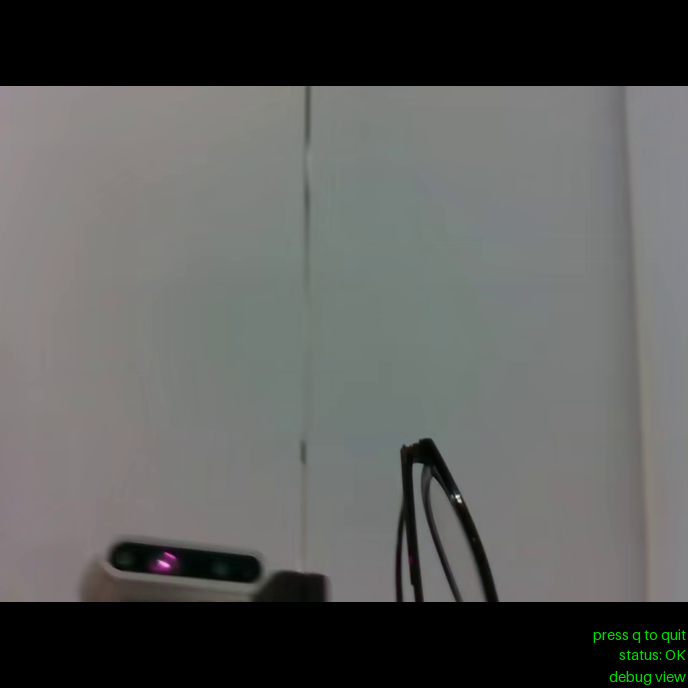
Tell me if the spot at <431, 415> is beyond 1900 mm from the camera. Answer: no
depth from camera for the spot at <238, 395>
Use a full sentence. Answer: Seen from the camera, the spot at <238, 395> lies at a depth of 747 mm.
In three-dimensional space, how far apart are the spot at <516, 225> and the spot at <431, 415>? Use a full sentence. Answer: Measured in 3D, the distance from the spot at <516, 225> to the spot at <431, 415> is 261 mm.
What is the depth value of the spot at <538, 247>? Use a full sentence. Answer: From the lens, the spot at <538, 247> is about 811 mm away.
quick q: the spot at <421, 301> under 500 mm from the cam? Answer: no
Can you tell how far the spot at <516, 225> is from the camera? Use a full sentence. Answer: From the look of it, the spot at <516, 225> is 811 mm from the camera.
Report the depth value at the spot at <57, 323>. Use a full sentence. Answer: The camera sees the spot at <57, 323> at a depth of 736 mm.
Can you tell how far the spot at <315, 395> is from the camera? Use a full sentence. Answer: The range from the camera to the spot at <315, 395> is 757 mm.
